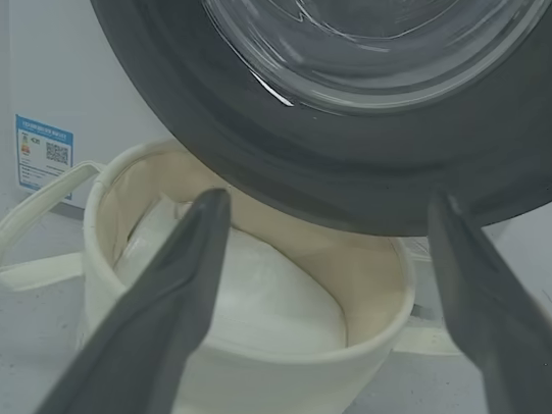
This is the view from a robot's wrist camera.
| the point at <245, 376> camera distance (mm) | 402 |
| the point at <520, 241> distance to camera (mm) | 914 |
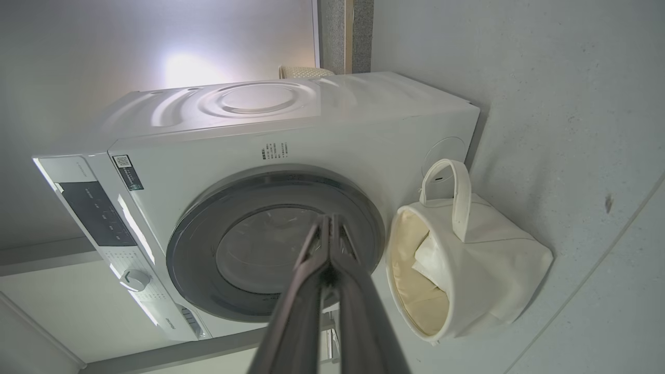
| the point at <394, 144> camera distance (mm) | 502 |
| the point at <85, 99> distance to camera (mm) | 1066 |
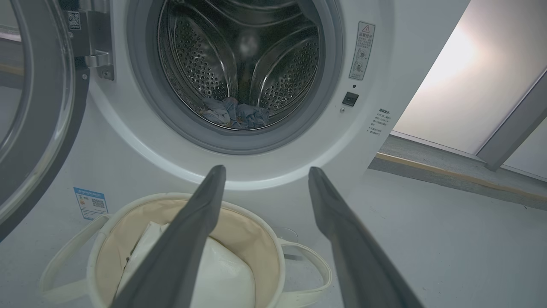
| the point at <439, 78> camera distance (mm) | 1288 |
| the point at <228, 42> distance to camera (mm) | 630 |
